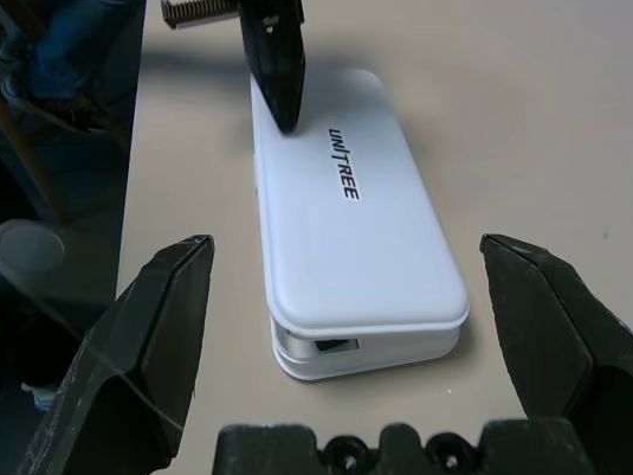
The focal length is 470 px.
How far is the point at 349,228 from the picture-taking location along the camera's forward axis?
225mm

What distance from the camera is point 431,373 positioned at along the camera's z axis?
0.660 ft

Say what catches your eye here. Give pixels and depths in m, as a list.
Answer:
- dark shoe (59, 107): 1.192 m

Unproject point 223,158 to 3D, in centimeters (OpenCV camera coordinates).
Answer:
(-6.1, -5.1, 30.2)

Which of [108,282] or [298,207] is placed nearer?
[298,207]

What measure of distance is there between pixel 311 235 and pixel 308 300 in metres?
0.035

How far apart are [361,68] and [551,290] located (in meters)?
0.303

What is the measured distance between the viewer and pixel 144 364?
0.078 m

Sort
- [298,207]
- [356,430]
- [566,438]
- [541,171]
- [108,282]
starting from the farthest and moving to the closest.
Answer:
[108,282]
[541,171]
[298,207]
[356,430]
[566,438]

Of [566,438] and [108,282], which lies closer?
[566,438]

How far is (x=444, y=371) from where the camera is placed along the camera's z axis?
0.202m

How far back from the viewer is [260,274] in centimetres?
24.1

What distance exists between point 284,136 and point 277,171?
0.028 m

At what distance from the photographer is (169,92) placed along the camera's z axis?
35.4cm

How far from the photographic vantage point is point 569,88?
324mm

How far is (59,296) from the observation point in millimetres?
444

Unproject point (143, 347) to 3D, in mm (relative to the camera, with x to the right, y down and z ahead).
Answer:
(-30, 19, 80)

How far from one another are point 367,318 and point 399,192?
7.6 cm
